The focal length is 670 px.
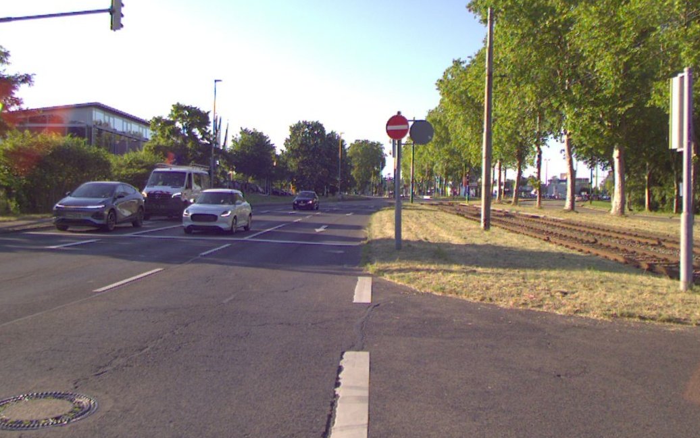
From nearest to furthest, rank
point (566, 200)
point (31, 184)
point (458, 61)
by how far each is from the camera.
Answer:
1. point (31, 184)
2. point (566, 200)
3. point (458, 61)

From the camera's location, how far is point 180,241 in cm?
1803

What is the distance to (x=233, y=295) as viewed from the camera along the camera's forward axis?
30.3ft

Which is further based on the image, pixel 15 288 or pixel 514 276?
pixel 514 276

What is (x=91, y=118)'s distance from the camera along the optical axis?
69766mm

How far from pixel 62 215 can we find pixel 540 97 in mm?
43085

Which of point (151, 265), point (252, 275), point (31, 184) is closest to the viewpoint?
point (252, 275)

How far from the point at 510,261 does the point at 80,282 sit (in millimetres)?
8068

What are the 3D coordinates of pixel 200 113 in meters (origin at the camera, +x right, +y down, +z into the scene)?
(-12.83, -8.70, 56.20)

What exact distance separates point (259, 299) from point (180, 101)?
164 feet

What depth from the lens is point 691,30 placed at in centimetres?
3201

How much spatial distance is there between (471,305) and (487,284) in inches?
62.0

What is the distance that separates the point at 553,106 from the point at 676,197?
3251 centimetres

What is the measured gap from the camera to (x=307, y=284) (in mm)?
10701

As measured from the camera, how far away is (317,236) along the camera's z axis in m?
21.2

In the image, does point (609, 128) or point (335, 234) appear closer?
point (335, 234)

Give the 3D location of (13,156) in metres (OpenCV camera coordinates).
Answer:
(-14.96, -2.64, 28.41)

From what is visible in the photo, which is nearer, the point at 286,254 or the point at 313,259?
the point at 313,259

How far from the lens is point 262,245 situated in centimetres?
1766

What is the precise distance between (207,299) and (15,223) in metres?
16.0

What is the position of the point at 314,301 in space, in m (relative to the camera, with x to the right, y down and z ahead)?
(-0.49, 1.06, 8.98)

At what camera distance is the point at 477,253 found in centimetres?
1506

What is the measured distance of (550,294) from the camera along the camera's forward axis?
31.5 ft
